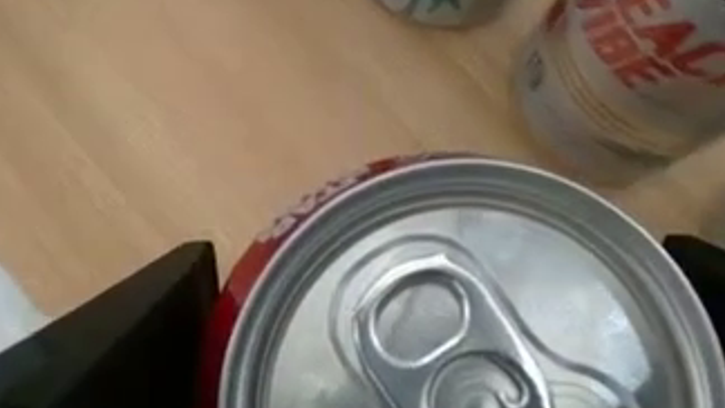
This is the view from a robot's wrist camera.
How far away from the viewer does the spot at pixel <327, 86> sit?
Looks like 8.3 in.
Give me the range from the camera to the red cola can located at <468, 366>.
Its depth is about 3.1 in.
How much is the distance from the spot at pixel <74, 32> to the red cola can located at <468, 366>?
Roughly 6.8 in in a straight line.
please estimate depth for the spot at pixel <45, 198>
Maybe 7.7 in.
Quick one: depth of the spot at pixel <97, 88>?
I'd say 8.0 in.
